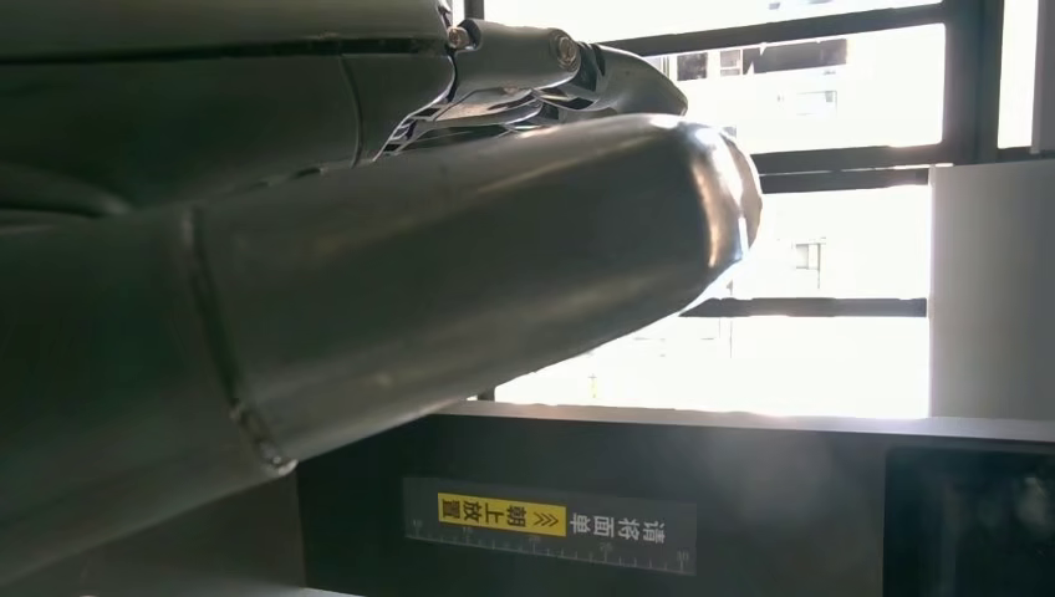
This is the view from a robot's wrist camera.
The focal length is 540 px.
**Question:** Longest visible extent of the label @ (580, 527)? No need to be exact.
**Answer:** Roughly 204 mm at its longest.

